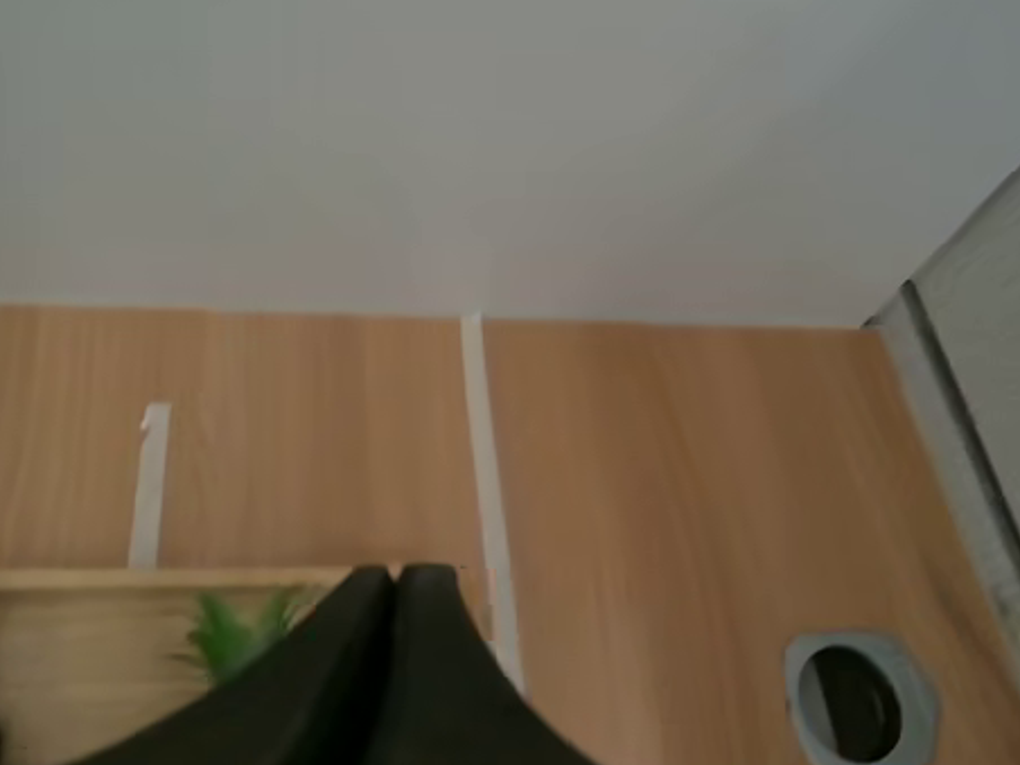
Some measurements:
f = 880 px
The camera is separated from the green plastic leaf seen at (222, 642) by 0.33m.
